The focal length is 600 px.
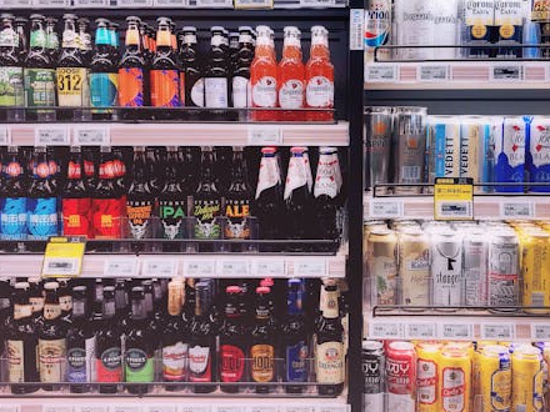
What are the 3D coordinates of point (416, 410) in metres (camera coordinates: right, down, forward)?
(0.53, 0.76, 2.25)

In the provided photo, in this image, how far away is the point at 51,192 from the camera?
259 cm

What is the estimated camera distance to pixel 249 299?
2.46m

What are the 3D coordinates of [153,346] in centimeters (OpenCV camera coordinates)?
(-47, 55, 248)

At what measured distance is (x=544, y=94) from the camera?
8.50ft

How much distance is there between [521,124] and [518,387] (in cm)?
96

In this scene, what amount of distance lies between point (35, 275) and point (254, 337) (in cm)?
83

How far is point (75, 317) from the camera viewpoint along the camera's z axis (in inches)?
99.4

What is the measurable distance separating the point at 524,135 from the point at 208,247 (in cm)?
124

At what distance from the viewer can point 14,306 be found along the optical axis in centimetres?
256

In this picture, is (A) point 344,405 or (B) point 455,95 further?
(B) point 455,95

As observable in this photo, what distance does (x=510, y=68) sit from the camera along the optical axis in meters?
2.02

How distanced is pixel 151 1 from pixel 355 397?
1.60 metres

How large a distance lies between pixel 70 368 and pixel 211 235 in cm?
74

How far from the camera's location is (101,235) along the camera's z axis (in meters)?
2.40

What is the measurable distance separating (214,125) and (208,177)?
417 millimetres

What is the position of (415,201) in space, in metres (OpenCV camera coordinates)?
(0.50, -0.02, 2.10)

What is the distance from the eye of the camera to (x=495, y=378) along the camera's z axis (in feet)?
7.12

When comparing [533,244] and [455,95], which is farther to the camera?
[455,95]

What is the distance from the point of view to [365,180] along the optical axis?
2240mm
